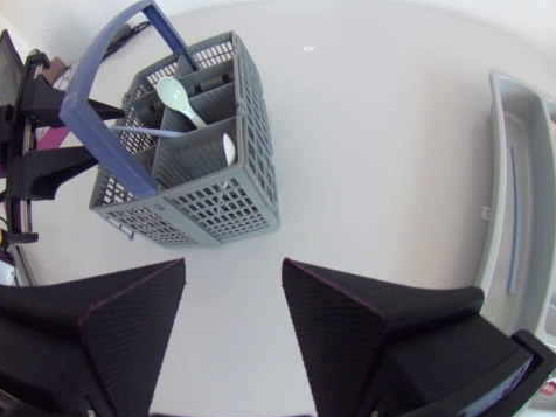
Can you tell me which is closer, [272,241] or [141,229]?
[141,229]

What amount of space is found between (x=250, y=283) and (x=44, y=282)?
0.397 metres

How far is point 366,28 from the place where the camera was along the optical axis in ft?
1.305

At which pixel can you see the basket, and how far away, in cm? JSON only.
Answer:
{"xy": [213, 199], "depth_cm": 19.2}

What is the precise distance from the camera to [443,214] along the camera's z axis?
23.1 centimetres

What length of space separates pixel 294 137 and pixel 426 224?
7.30 inches

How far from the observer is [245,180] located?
0.183 metres

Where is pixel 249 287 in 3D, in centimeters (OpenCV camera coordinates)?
(-2.6, 7.8, 25.1)

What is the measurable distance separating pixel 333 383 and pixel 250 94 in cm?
23.3

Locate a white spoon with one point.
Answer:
[226, 146]

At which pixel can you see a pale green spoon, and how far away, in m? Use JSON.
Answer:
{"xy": [179, 97], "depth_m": 0.225}

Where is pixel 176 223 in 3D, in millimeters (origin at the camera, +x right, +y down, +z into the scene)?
(-85, 13, 214)

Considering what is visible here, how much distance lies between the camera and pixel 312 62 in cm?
38.2

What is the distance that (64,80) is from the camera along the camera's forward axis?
908 millimetres

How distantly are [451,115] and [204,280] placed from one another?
14.19 inches

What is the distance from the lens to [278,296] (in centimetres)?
24.1

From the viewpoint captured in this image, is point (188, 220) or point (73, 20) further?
point (73, 20)

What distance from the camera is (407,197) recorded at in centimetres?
25.0

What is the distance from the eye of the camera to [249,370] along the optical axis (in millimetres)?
213

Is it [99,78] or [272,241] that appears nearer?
[272,241]
